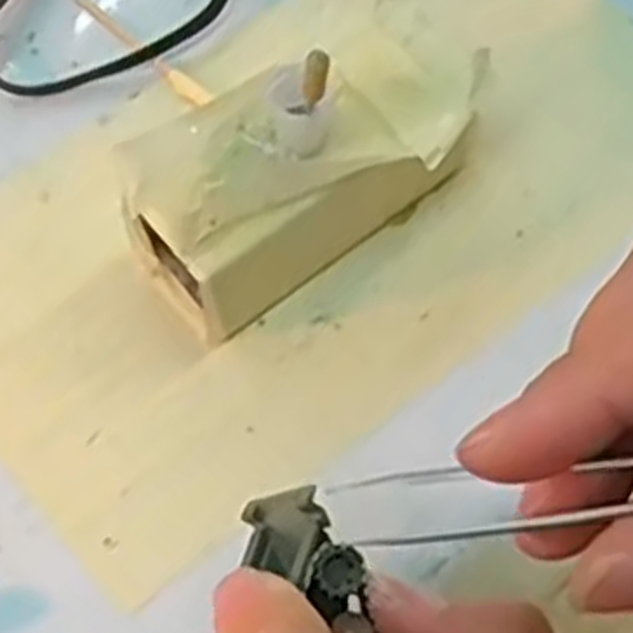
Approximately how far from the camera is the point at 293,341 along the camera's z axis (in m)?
0.275

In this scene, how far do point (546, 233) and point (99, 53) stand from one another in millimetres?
127

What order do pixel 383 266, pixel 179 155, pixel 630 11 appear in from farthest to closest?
1. pixel 630 11
2. pixel 383 266
3. pixel 179 155

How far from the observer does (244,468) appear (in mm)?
263

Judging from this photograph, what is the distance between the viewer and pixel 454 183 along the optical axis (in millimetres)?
292

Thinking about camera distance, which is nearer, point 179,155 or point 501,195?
point 179,155

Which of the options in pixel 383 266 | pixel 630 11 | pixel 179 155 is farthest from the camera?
pixel 630 11

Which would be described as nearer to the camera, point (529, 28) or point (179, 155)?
point (179, 155)

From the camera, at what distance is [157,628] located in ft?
0.815

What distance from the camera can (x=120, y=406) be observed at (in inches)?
10.64

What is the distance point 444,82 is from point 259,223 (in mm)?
53

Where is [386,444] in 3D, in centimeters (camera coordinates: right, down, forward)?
(1.6, 2.8, 26.3)

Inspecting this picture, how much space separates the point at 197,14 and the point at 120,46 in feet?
0.073

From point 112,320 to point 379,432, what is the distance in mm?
69

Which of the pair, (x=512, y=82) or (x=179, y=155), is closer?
(x=179, y=155)

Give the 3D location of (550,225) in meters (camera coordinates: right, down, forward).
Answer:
(0.056, -0.022, 0.286)

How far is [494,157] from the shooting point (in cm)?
29.4

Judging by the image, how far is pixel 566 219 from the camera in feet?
0.938

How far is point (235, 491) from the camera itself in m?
0.261

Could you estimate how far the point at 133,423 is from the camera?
0.881ft

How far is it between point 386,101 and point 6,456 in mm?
116

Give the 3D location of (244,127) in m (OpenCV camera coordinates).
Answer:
(-0.016, -0.042, 0.262)
